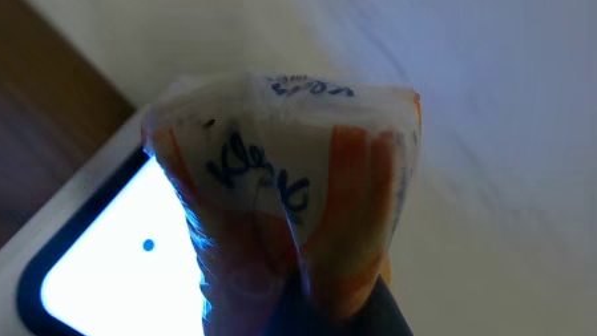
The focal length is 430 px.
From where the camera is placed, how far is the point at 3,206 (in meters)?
0.188

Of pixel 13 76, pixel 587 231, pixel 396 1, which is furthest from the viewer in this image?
pixel 13 76

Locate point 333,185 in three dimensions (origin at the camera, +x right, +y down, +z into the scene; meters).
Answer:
(0.006, 0.003, 0.074)

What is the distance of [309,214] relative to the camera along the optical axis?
0.076m

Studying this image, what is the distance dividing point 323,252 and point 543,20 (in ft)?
0.412

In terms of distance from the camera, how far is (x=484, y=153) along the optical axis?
182 millimetres

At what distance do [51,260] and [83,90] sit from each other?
123 mm

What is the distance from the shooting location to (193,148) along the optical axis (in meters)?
0.086

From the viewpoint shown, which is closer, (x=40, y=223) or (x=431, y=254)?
(x=40, y=223)

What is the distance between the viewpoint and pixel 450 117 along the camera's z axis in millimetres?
179

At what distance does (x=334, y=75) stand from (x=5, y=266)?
13.5cm

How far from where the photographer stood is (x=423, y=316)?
10.45 inches

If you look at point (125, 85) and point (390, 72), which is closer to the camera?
point (390, 72)

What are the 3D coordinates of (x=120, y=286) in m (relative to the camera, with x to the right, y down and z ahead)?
(-0.056, 0.037, 0.142)

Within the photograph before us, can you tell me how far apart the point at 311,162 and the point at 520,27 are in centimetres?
11.9

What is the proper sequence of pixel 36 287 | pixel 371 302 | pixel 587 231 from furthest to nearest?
pixel 587 231, pixel 36 287, pixel 371 302

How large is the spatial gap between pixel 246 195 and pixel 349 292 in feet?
0.091

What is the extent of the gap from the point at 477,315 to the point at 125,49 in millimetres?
243

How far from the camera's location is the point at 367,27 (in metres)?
0.172

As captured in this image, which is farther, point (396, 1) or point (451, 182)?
point (451, 182)

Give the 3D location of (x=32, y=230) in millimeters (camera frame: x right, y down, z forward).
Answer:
(-78, 18, 132)

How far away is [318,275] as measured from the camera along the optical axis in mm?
78

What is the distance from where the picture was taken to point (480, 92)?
0.549ft
